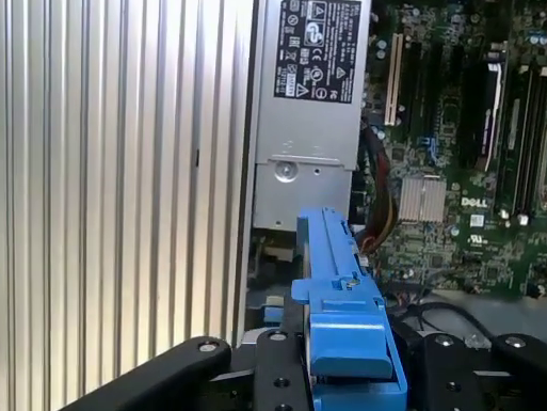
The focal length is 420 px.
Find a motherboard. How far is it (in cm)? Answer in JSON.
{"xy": [510, 137], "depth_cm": 40.5}
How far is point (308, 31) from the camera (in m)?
0.26
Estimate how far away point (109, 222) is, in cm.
45.5
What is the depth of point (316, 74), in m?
0.27
